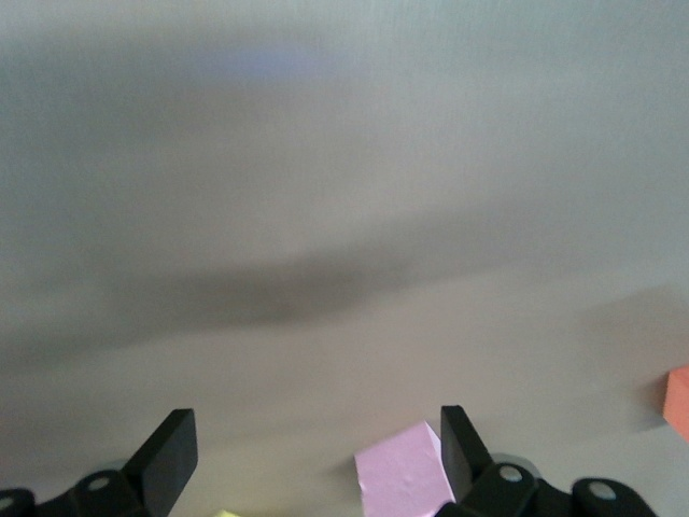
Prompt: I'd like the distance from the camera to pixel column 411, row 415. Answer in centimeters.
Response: Roughly 29 cm

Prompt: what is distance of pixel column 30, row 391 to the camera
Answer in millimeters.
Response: Roughly 236 mm

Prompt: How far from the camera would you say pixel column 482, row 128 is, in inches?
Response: Roughly 8 in

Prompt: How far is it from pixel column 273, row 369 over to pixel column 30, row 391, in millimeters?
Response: Roughly 138 mm

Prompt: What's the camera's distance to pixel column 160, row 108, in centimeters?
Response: Roughly 17 cm

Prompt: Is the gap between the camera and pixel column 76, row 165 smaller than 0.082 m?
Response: No

